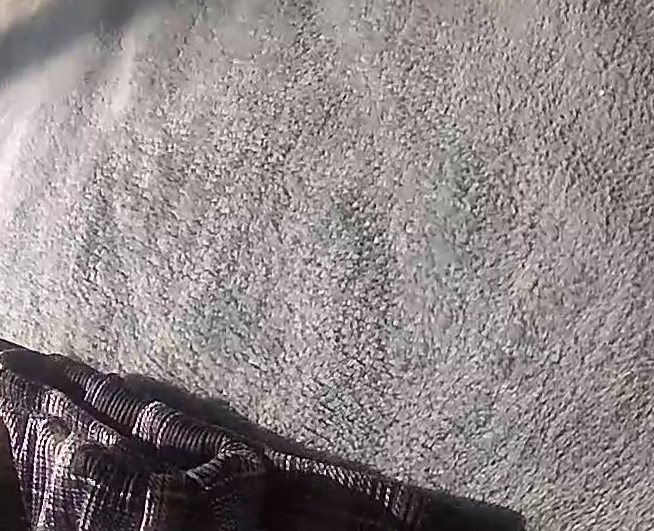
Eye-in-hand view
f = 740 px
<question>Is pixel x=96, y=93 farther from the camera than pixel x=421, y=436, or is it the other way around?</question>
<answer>pixel x=96, y=93</answer>
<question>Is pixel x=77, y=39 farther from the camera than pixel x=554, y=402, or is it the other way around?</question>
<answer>pixel x=77, y=39</answer>
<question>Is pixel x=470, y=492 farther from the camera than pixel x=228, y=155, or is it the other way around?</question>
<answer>pixel x=228, y=155</answer>
